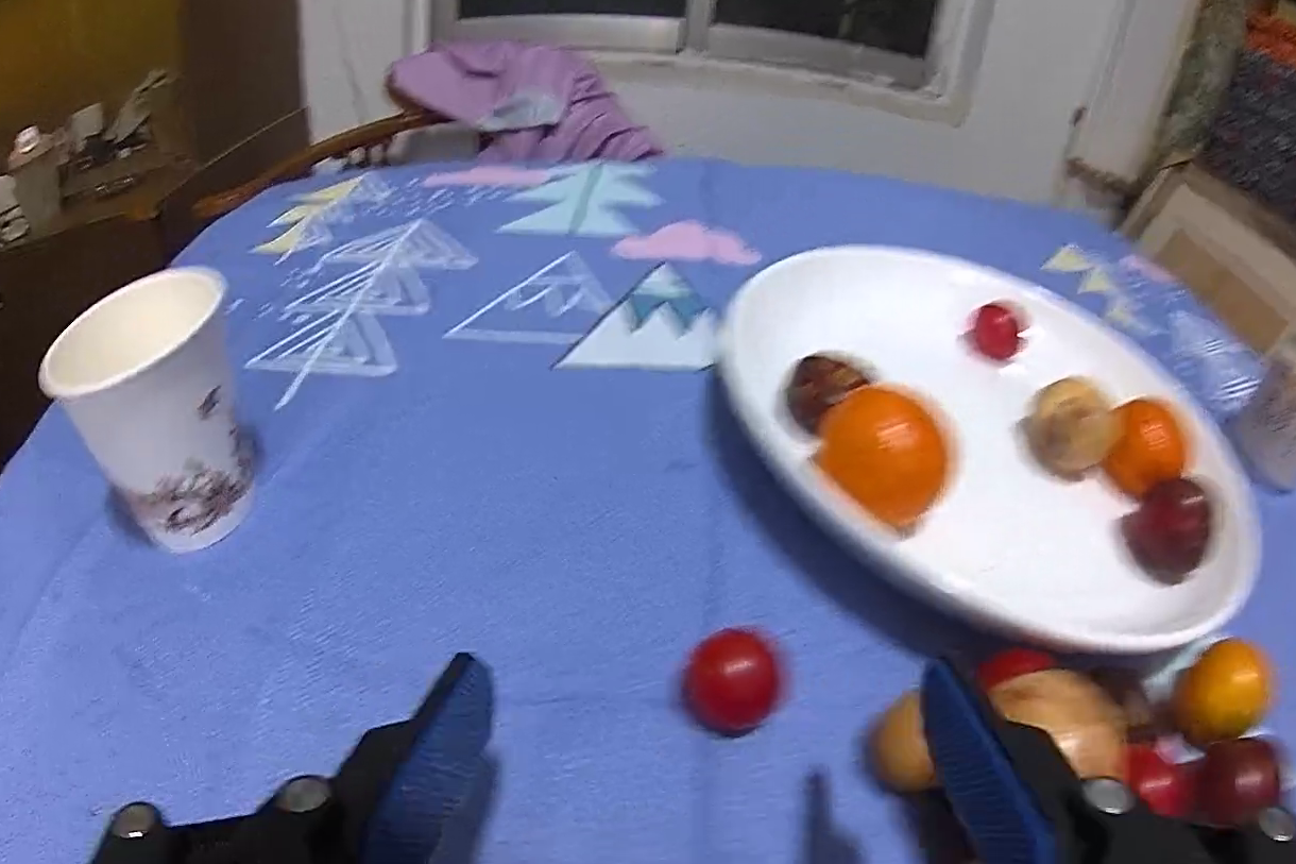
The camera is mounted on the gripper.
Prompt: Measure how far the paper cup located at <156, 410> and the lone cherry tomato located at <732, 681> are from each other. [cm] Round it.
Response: 19

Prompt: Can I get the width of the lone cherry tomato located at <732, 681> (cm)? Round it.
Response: 3

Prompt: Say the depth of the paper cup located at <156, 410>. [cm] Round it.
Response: 15

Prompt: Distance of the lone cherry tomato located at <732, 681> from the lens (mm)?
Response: 162

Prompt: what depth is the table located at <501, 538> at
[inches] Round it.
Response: 8

